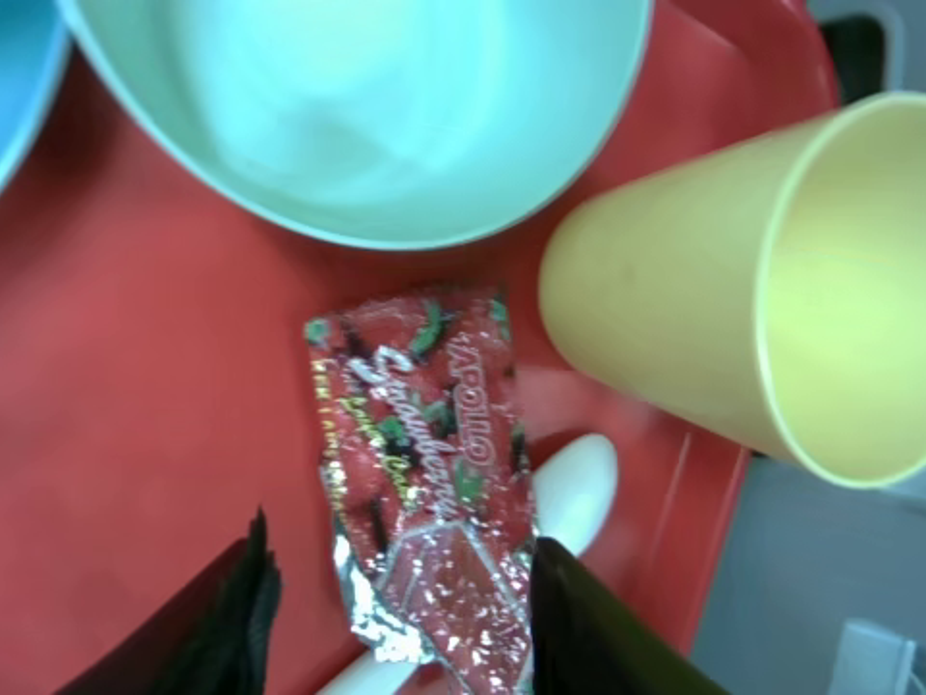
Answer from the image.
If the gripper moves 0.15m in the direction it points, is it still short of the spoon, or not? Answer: no
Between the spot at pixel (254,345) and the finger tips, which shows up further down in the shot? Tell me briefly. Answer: The finger tips are further down in the shot.
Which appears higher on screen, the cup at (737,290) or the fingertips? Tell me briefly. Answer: The cup at (737,290) is higher in the photo.
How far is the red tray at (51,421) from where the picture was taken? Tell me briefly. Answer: It's roughly 0.146m from the lens.
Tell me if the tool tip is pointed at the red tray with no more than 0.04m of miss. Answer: no
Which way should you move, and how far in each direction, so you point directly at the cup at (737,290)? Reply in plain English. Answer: 0.060m to the right and 0.033m up to line up with the cup at (737,290).
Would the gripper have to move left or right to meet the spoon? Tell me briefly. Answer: Hmm, right.
